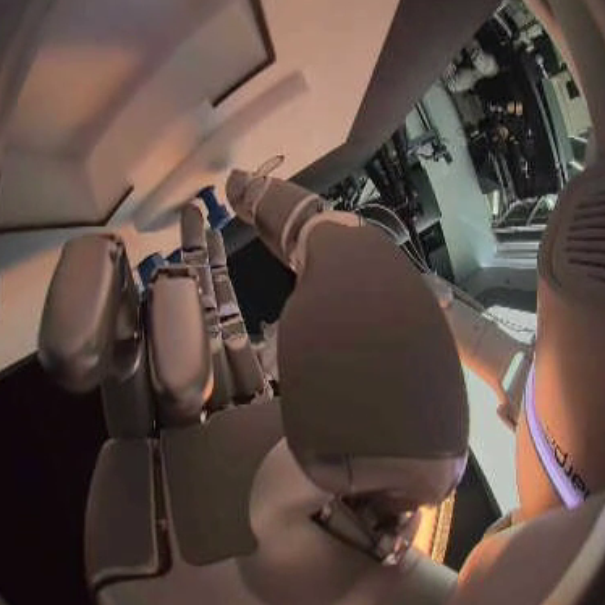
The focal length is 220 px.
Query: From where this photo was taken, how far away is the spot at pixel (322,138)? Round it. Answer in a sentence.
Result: That's 17 centimetres.
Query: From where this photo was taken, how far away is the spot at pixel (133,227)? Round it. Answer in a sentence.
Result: That's 10 centimetres.
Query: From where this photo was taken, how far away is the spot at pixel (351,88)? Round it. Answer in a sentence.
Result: That's 11 centimetres.
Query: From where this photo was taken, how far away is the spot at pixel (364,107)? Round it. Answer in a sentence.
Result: That's 16 centimetres.
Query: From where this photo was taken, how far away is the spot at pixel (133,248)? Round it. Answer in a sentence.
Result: That's 12 centimetres.
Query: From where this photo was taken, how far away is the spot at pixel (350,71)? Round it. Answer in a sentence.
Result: That's 9 centimetres.
